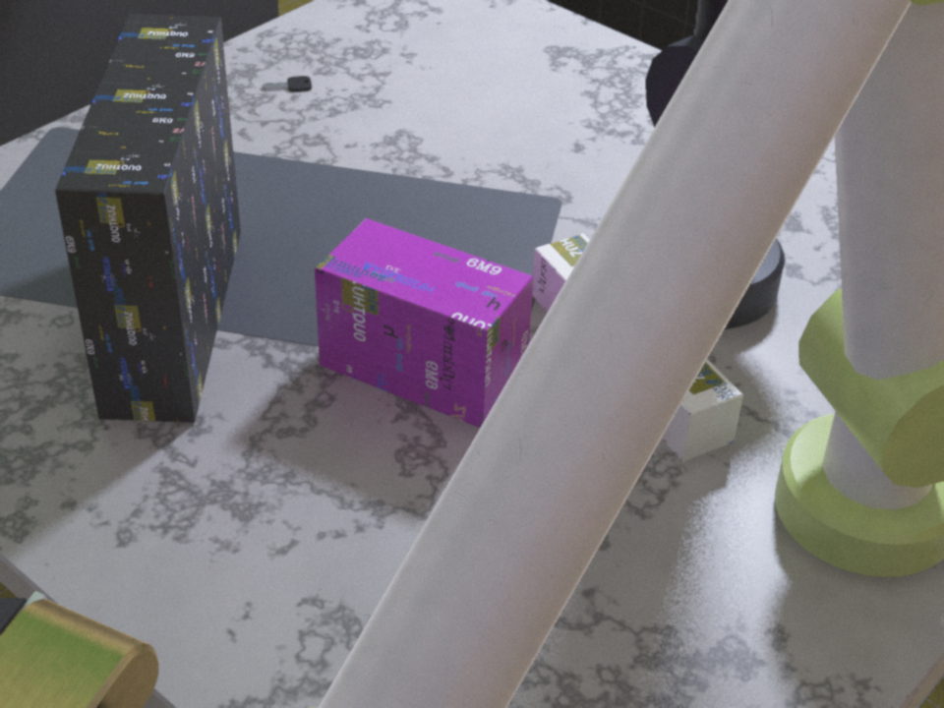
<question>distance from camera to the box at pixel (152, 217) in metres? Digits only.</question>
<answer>0.793</answer>
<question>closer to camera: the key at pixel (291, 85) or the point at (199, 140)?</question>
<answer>point at (199, 140)</answer>
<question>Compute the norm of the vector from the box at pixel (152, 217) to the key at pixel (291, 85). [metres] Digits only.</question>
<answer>0.424</answer>
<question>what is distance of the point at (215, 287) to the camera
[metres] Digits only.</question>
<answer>0.948</answer>
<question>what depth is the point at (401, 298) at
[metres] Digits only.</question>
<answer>0.865</answer>
